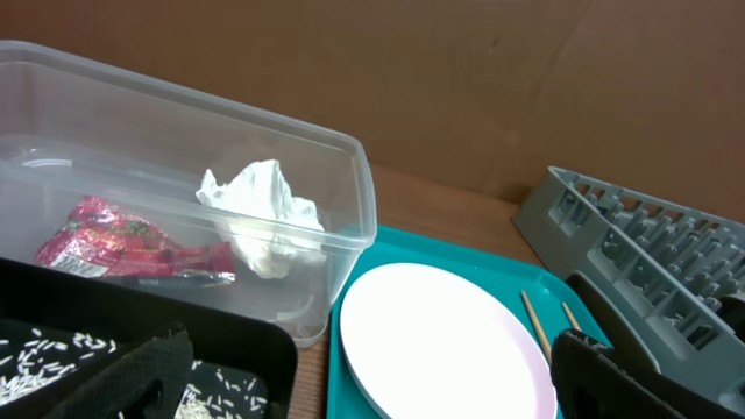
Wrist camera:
Query: How far do the arm's fingertips sit from the chopstick near [526, 300]?
A. 3.2 inches B. 15.2 inches C. 33.4 inches D. 6.9 inches
Result: B
